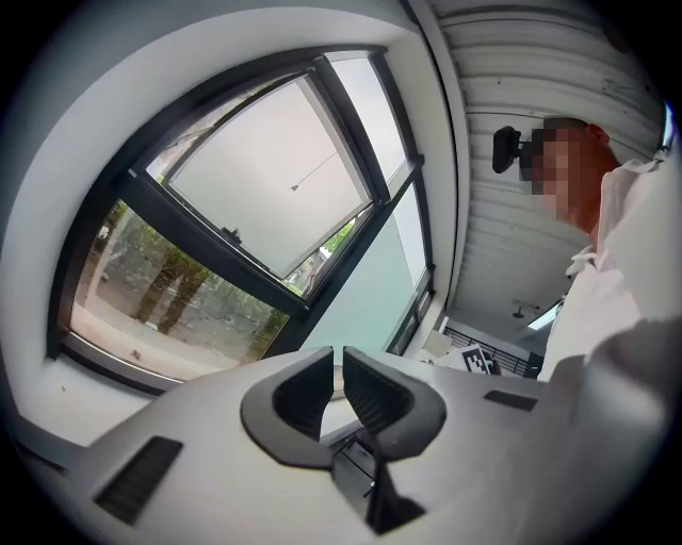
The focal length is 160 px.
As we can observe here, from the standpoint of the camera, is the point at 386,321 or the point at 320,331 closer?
the point at 320,331

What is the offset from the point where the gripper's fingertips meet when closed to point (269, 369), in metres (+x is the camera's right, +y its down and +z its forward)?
(-0.044, -0.003, -0.039)

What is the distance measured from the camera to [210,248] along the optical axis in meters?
0.421

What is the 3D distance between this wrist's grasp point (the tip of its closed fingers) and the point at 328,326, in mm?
1036

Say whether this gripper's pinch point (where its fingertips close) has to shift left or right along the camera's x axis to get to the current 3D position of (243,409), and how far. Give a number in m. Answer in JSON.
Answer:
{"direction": "left", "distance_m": 0.042}

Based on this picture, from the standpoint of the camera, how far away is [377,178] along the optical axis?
81.5 centimetres

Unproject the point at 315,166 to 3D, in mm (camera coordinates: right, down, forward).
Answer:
(-119, -546, 746)

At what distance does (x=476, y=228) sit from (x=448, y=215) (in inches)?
22.11

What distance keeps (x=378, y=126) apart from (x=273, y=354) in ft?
5.203

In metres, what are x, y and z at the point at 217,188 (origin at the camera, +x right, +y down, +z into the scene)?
(-0.549, -0.375, 0.582)

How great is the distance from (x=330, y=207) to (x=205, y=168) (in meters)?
0.678

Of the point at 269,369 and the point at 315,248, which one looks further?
the point at 315,248

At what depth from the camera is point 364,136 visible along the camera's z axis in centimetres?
65.0

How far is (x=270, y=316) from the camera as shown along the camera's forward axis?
0.868 meters

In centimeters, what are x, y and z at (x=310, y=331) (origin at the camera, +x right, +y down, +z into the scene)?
(-14.5, 31.1, 79.2)

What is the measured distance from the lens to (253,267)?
548mm

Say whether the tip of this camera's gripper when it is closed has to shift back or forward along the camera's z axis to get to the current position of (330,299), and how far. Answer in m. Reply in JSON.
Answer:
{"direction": "forward", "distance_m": 0.718}

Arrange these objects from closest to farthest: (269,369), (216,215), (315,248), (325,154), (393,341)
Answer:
(269,369), (216,215), (325,154), (315,248), (393,341)

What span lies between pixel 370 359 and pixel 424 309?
10.570 ft

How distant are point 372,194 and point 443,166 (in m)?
0.837

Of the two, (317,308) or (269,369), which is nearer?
(269,369)

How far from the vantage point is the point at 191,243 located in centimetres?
37.7

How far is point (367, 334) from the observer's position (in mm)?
1567

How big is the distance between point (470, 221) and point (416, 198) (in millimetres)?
861

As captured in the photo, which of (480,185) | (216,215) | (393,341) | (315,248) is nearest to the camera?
(216,215)

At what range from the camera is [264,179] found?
66.7 cm

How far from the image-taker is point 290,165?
687 mm
